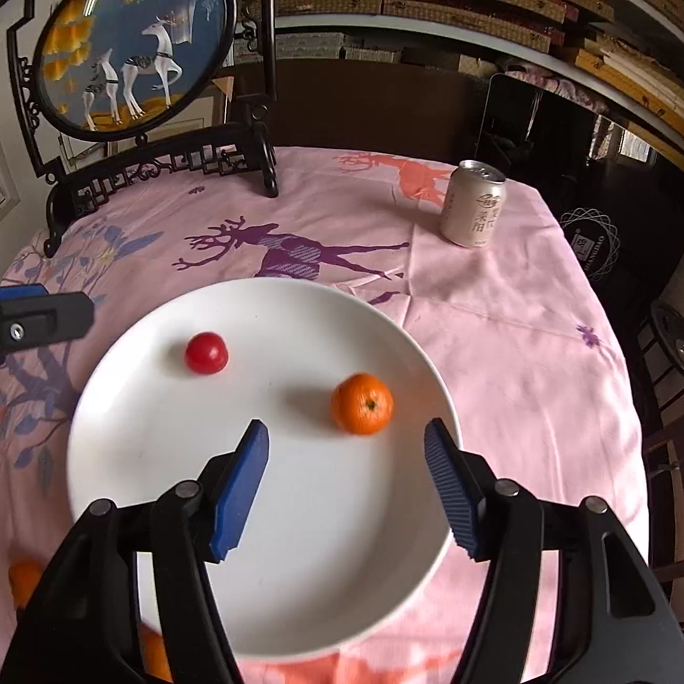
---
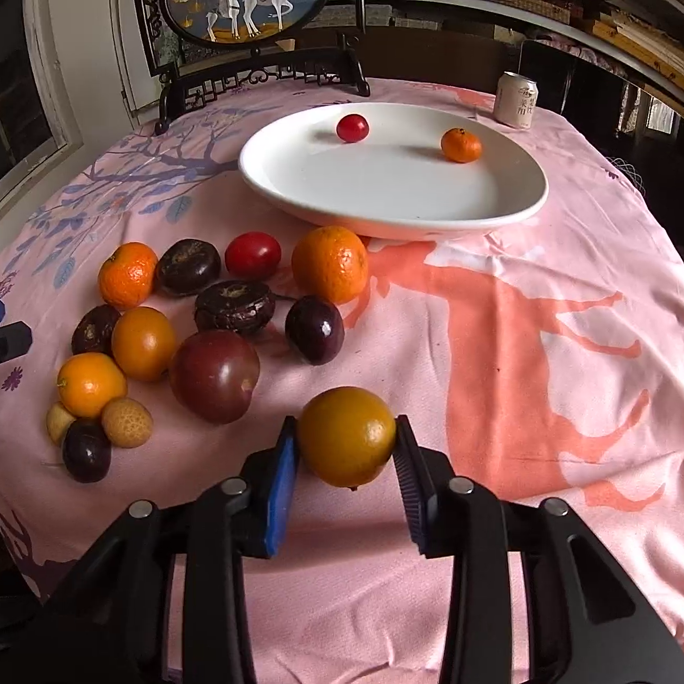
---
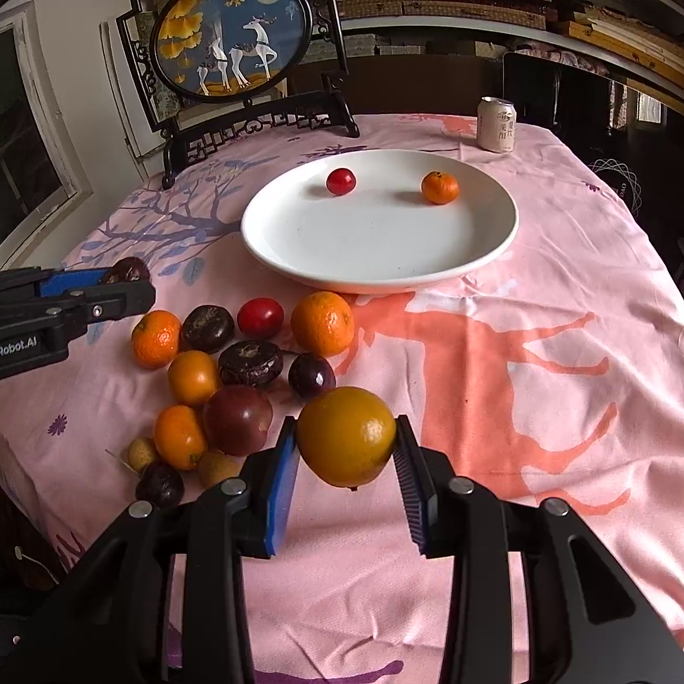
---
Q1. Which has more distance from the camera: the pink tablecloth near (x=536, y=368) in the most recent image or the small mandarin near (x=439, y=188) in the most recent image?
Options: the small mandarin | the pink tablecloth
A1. the small mandarin

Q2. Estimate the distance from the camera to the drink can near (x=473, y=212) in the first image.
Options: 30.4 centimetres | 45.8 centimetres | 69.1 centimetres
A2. 30.4 centimetres

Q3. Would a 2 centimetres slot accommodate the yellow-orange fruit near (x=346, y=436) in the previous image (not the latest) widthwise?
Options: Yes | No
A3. No

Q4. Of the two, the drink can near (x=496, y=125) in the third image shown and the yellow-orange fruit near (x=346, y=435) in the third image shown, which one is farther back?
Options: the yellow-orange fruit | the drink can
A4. the drink can

